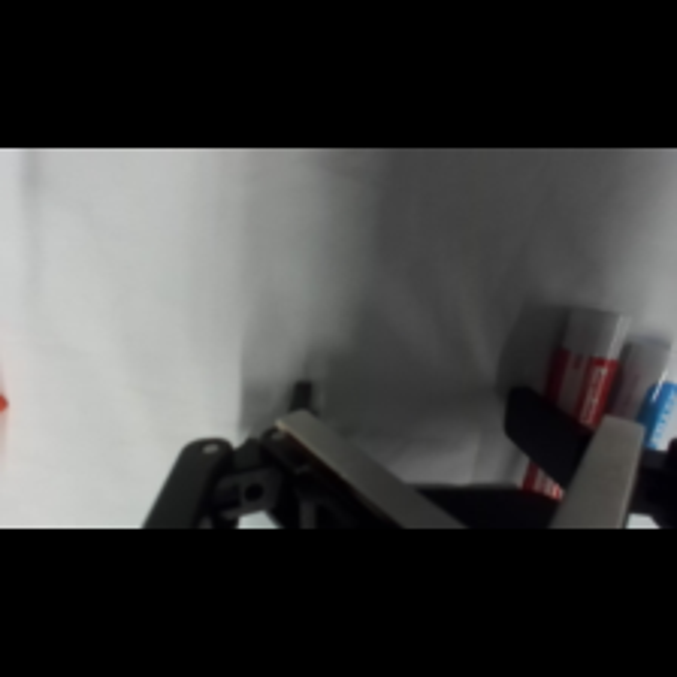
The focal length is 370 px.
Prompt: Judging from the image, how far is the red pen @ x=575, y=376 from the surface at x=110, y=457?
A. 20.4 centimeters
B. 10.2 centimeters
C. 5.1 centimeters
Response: A.

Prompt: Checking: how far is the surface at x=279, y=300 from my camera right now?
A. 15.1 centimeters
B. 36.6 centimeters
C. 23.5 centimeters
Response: A.

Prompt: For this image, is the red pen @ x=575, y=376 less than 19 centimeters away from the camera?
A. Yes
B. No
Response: A.

